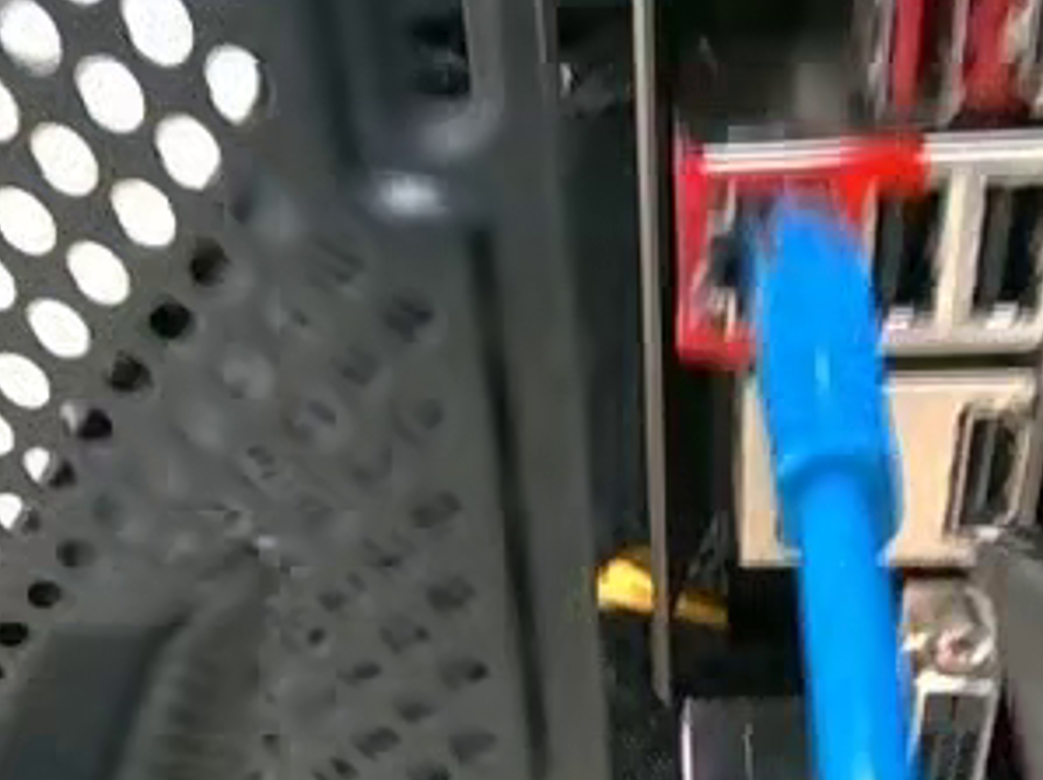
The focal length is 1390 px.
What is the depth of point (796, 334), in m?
0.11
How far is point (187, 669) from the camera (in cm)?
8.2
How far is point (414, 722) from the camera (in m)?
0.15
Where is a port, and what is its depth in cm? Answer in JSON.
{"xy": [1013, 211], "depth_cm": 11.9}
